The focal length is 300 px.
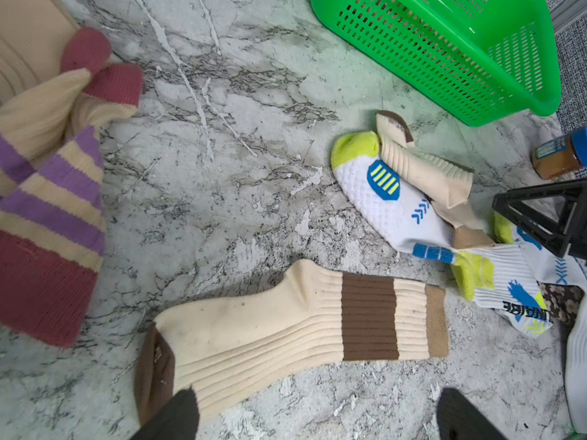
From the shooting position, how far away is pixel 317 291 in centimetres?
26.2

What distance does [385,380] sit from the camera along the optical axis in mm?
271

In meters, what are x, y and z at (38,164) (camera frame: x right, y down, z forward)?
(-0.147, -0.030, 0.185)

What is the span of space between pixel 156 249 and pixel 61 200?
2.71 inches

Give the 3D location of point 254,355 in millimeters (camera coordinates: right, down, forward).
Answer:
(-29, 98, 228)

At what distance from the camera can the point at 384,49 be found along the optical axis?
0.36 metres

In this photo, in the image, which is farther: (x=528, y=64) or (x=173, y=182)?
(x=528, y=64)

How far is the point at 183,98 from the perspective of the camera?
10.47 inches

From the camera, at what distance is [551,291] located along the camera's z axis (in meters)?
0.40

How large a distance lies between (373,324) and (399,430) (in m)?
0.09

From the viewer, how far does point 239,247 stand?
250 millimetres

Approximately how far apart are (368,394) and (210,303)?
16.0 centimetres

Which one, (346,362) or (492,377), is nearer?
(346,362)

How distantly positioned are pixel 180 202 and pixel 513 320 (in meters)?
0.40

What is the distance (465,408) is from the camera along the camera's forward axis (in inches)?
2.79

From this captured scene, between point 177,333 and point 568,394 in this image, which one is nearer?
point 177,333

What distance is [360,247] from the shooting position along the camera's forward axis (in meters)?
0.30

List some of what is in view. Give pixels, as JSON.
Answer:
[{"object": "brown band", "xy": [369, 317]}]
